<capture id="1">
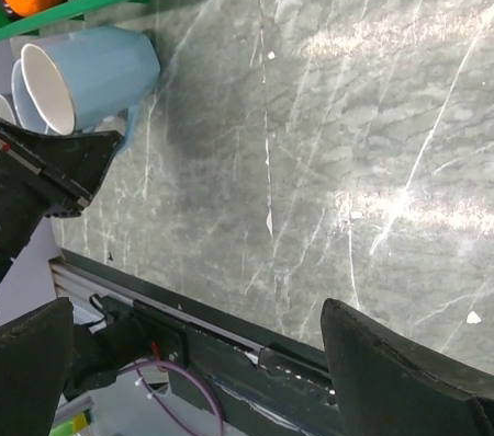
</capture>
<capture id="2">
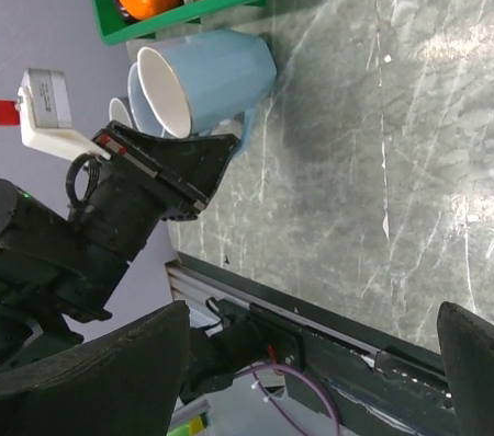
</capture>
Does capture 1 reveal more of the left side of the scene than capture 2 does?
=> no
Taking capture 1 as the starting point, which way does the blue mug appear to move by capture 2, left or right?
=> right
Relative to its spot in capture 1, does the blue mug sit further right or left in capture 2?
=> right
